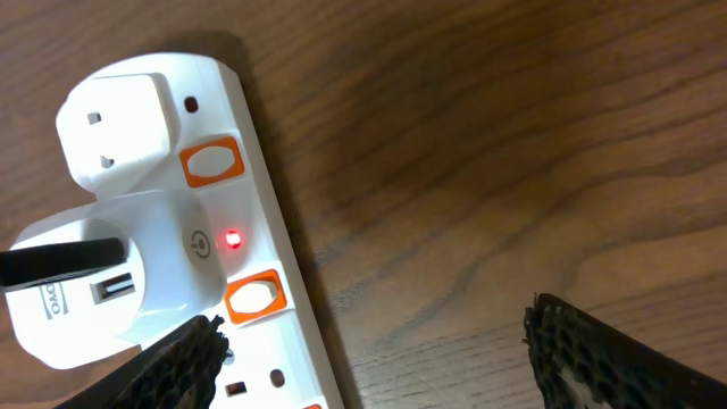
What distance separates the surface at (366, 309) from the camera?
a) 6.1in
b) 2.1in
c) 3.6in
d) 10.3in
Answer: a) 6.1in
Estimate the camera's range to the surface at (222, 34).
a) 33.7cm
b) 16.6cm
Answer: b) 16.6cm
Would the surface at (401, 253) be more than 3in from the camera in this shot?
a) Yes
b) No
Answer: a) Yes
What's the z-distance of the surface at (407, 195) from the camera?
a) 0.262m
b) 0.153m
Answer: b) 0.153m
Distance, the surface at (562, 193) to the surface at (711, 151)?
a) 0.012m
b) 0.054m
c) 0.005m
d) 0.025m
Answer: b) 0.054m
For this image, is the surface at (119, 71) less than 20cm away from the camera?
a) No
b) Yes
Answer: b) Yes
